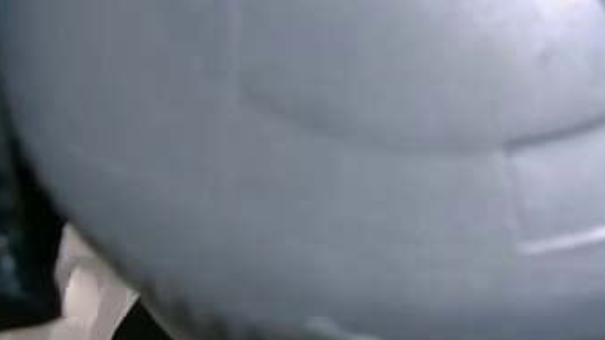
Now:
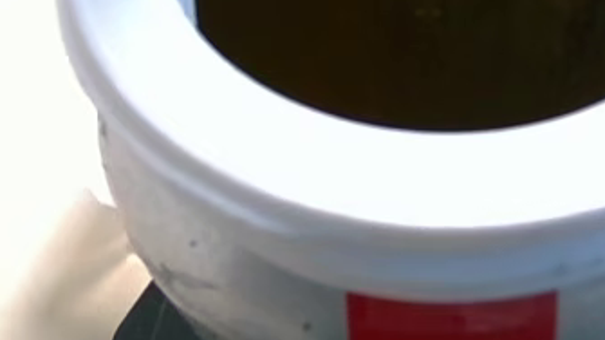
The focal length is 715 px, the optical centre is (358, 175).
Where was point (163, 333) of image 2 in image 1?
on the gripper
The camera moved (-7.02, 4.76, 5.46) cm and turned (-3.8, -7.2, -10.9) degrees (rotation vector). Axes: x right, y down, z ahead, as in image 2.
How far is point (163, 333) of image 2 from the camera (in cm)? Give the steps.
Match in image 1: it moves with the camera, so can't triangulate
Depth by eye ≈ 8.9 cm
